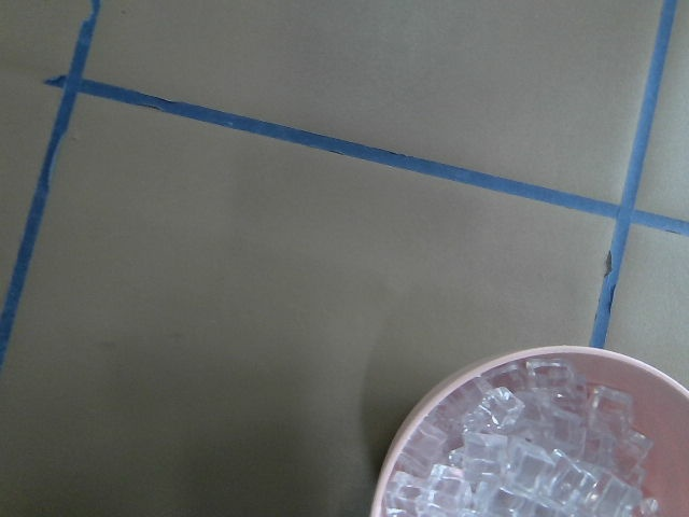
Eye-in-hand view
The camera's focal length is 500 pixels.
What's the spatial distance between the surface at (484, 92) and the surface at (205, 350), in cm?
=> 27.1
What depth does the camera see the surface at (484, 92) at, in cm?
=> 36.0
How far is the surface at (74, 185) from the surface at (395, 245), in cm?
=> 22.9
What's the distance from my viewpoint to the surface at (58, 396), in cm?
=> 34.3
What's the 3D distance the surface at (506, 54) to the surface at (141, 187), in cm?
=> 27.8
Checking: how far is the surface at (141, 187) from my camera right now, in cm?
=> 35.0
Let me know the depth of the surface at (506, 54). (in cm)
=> 36.1
